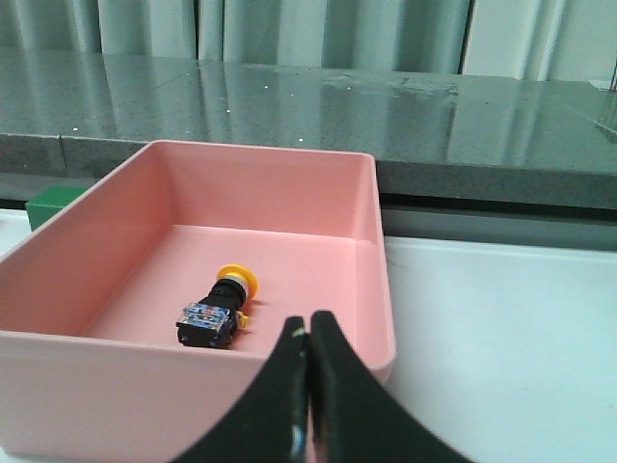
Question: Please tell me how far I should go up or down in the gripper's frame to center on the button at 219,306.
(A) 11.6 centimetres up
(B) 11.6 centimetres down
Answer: B

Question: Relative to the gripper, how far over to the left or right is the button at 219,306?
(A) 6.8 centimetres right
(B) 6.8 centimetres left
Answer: B

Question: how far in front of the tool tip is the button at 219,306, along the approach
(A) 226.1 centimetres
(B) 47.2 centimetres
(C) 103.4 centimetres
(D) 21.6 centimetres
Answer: D

